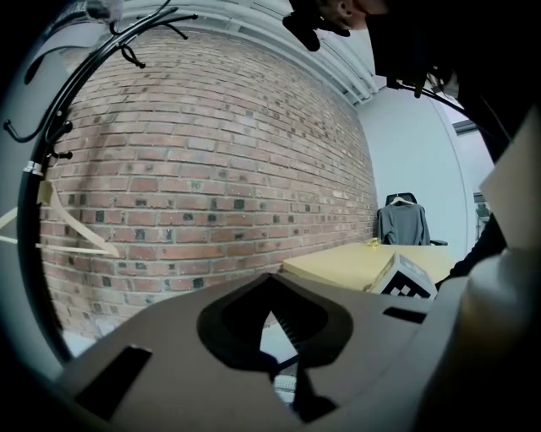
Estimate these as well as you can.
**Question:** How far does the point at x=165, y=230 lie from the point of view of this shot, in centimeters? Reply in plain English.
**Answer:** The depth of the point at x=165, y=230 is 36.4 centimeters.

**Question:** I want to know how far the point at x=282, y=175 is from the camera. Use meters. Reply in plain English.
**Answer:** The point at x=282, y=175 is at a depth of 0.612 meters.

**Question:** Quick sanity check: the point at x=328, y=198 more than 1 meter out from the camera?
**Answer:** no

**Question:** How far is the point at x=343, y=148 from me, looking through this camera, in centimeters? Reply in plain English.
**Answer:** From the lens, the point at x=343, y=148 is about 96.1 centimeters away.

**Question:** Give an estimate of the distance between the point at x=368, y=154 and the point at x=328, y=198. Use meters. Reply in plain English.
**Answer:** The distance of the point at x=368, y=154 from the point at x=328, y=198 is about 1.282 meters.

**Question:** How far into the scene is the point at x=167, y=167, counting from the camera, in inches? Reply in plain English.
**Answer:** In camera coordinates, the point at x=167, y=167 has a depth of 14.8 inches.

